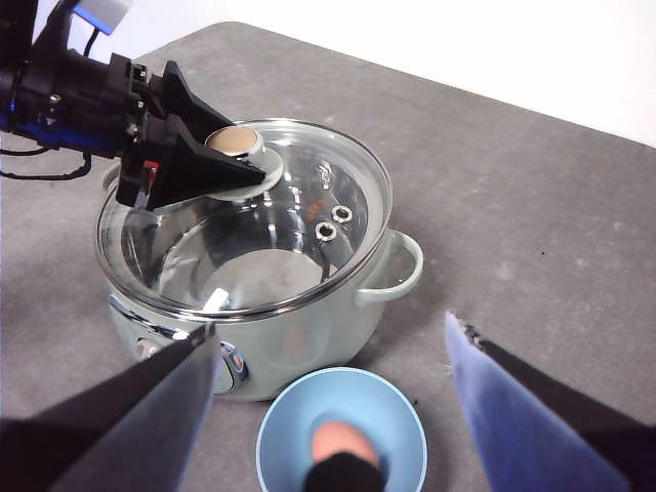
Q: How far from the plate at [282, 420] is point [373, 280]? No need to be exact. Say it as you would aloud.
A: thirteen centimetres
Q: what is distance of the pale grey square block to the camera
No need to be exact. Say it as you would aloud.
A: can't see any pale grey square block
